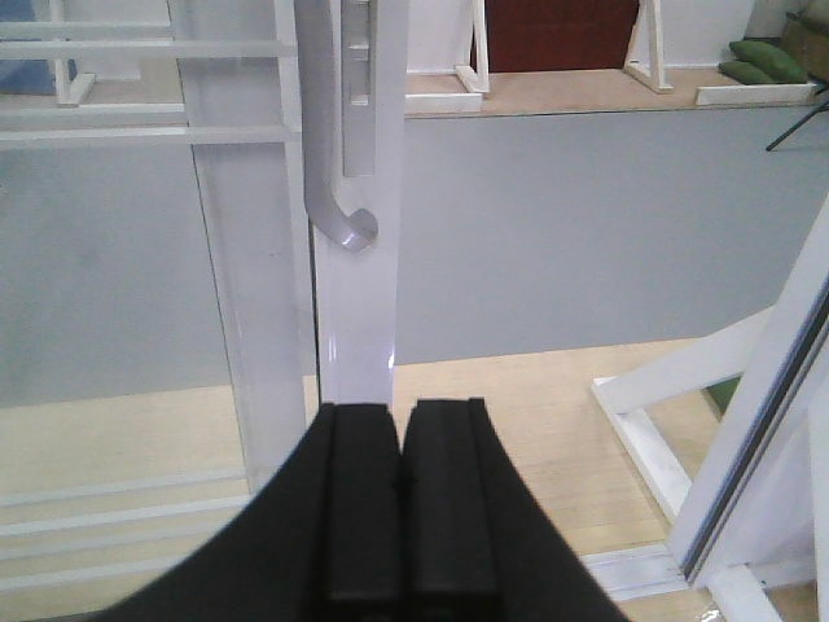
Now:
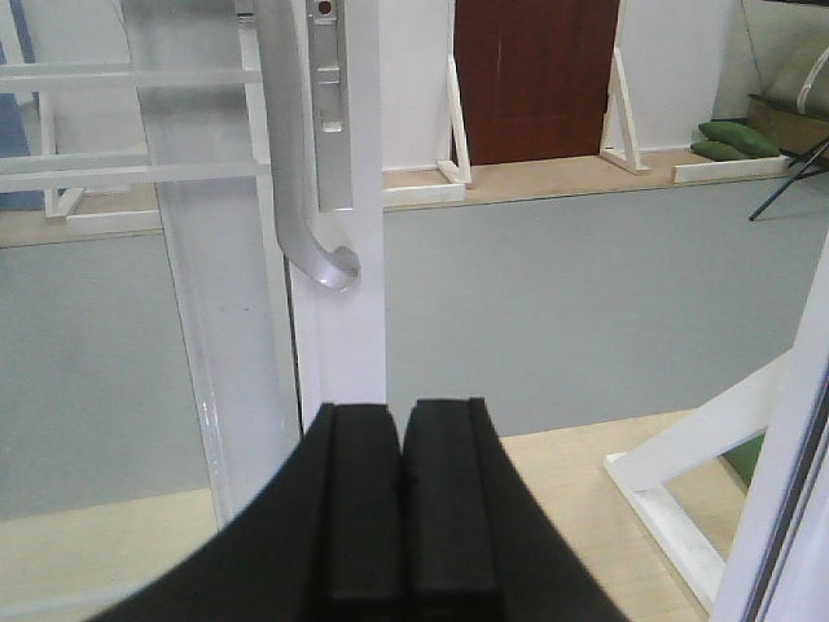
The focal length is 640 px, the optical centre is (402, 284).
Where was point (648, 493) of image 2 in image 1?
[629, 415]
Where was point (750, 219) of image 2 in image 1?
[768, 149]
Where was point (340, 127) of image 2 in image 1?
[366, 101]
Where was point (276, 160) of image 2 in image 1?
[307, 141]
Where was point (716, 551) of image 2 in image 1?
[685, 471]
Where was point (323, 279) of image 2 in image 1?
[343, 241]
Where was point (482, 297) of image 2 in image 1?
[490, 216]
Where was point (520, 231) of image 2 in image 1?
[534, 148]
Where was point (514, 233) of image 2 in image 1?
[528, 151]
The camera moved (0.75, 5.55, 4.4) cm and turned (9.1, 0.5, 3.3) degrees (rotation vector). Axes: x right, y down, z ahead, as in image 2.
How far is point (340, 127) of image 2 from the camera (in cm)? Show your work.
Match in image 1: (366, 101)
Lens distortion: small
With the camera's turn undone = (366, 101) rotated by (-9.1, -0.5, -3.3) degrees = (354, 209)
Shift in y = 209 - 127 = 82 px
Pixels from centre = 209 - 284 = -75 px
Depth = (focal length · move down - pixels from centre · move ahead) / shift = (640 · 5.55 - (-75) · 4.4) / 82 = (3552 - (-330)) / 82 = 3882 / 82 = 47.3 cm
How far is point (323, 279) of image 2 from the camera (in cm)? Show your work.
Match in image 1: (343, 241)
Lens distortion: small
With the camera's turn undone = (343, 241) rotated by (-9.1, -0.5, -3.3) degrees = (338, 346)
Shift in y = 346 - 279 = 67 px
Pixels from centre = 346 - 284 = 62 px
Depth = (focal length · move down - pixels from centre · move ahead) / shift = (640 · 5.55 - 62 · 4.4) / 67 = (3552 - 272.8) / 67 = 3279.2 / 67 = 48.9 cm
